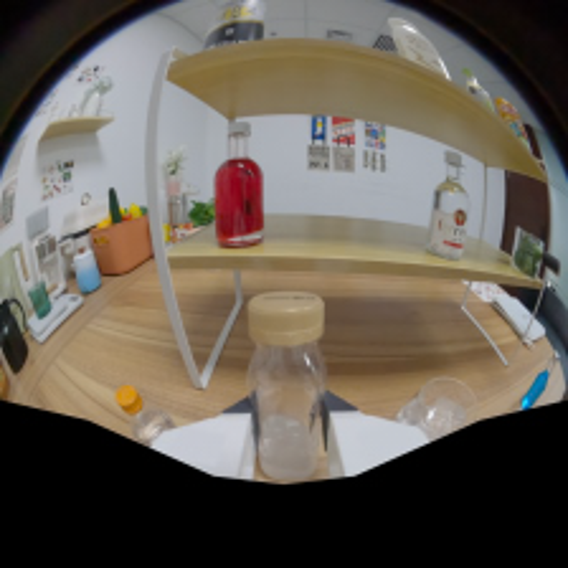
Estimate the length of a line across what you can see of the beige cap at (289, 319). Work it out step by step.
Real span ≈ 3.1 cm
Edges: (249, 319), (323, 319)
Span in the image = 323 - 249 = 74 px
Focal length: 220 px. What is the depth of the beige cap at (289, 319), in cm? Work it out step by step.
Depth = focal length · real span / span in the image = 220 · 3.1 / 74 = 9.2 cm
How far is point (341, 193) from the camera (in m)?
1.79
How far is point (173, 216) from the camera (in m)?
0.56
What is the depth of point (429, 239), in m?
0.17
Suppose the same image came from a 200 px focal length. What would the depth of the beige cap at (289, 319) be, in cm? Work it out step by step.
Depth = focal length · real span / span in the image = 200 · 3.1 / 74 = 8.4 cm
